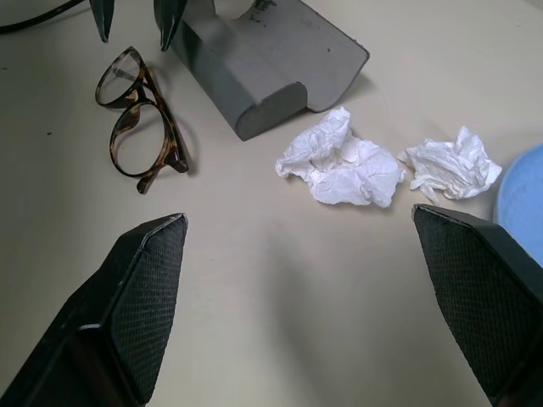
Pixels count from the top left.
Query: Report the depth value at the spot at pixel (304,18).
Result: 28.0 cm
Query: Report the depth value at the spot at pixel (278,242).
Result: 19.3 cm
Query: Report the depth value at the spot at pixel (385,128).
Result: 25.8 cm
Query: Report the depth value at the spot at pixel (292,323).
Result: 16.7 cm
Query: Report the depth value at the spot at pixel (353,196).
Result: 20.1 cm
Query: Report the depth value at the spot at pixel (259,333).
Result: 16.3 cm
